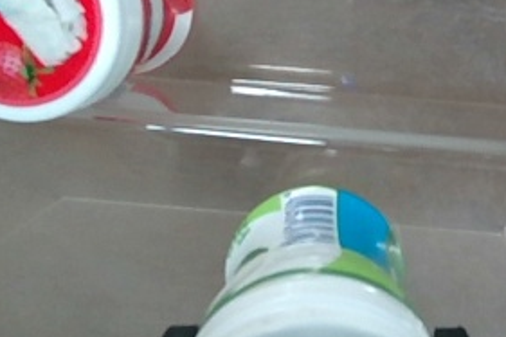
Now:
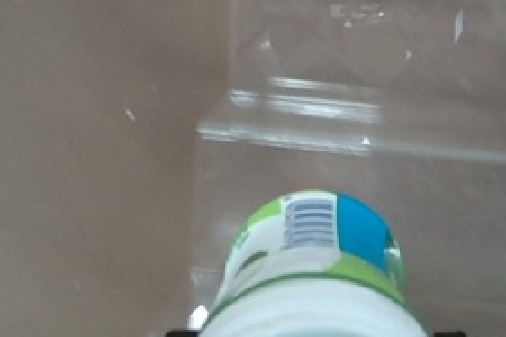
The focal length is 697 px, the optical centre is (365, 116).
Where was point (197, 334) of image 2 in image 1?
on the gripper
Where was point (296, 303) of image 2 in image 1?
moved
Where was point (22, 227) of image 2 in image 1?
out of view
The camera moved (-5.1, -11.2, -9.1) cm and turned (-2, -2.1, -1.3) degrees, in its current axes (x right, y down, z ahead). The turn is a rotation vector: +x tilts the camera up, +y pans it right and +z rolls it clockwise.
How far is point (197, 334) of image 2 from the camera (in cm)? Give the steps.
Same point in image 1: it moves with the camera, so can't triangulate
Depth ≈ 14.1 cm
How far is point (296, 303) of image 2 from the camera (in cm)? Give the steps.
Same point in image 1: it moved, so can't triangulate
Depth ≈ 12.9 cm
